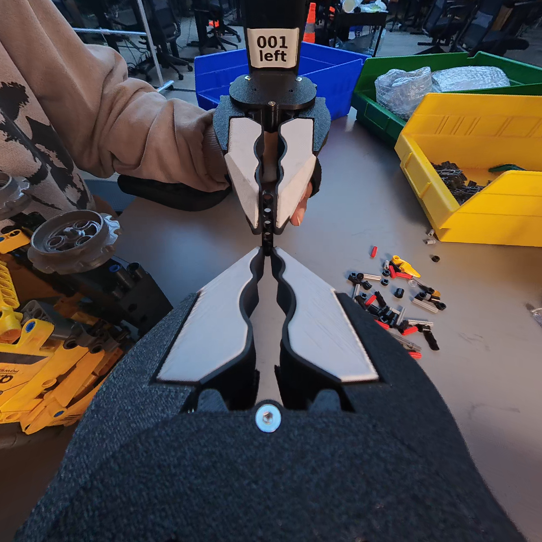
What's the range from the camera to the black holed beam @ (x=267, y=215)? [metres]
0.143 m
Tell me the distance from the camera to the grey table @ (x=366, y=205). [metres]
0.333 m
What depth would a depth sensor at the camera report for pixel (x=80, y=371)? [metres]
0.143 m
Guess how far pixel (x=426, y=430) is from the lens. [metres]
0.053 m
Work out how far pixel (x=398, y=24) is from the camera's viewpoint. [metres]
4.559 m
How far away from the viewer does pixel (x=54, y=49) sit? [metres]
0.228 m
Where along the depth axis is pixel (x=267, y=204), counting from the camera? [metres]
0.142 m
Pixel (x=161, y=120) is how far from the camera? [metres]
0.286 m
